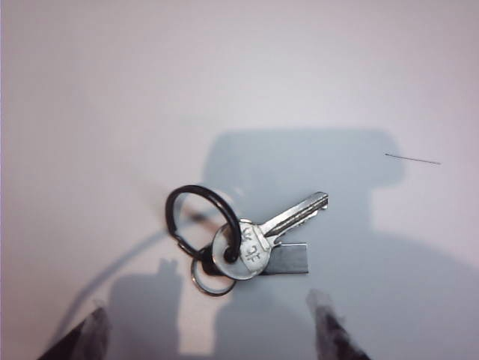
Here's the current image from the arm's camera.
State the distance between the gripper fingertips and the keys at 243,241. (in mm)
44 mm
